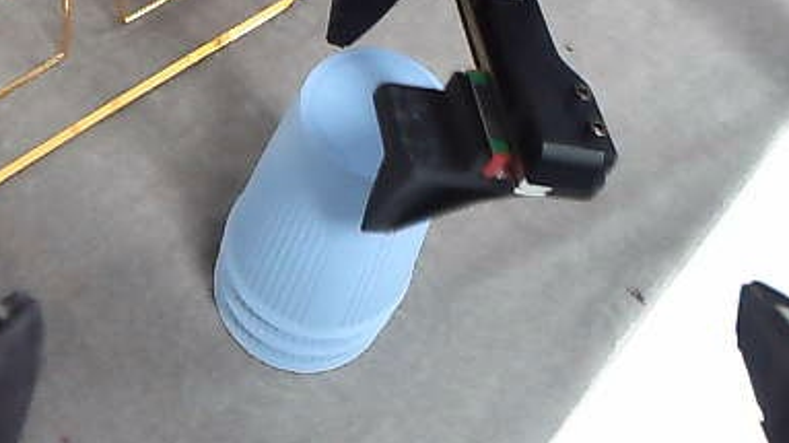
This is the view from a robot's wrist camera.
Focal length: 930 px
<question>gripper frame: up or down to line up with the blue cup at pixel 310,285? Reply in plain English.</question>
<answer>For pointing at the blue cup at pixel 310,285, the required vertical shift in the tool frame is down.</answer>
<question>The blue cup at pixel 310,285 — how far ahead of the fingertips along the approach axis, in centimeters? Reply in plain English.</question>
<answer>The approach-axis offset between the TCP and the blue cup at pixel 310,285 is 20.4 cm.</answer>
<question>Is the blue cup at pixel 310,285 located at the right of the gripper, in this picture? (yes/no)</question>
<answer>No.</answer>
